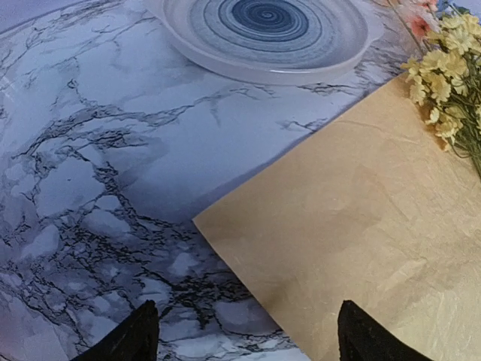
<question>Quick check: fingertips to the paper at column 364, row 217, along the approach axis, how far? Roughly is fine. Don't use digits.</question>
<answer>seven centimetres</answer>
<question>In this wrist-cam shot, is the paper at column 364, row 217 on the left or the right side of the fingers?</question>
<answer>right</answer>
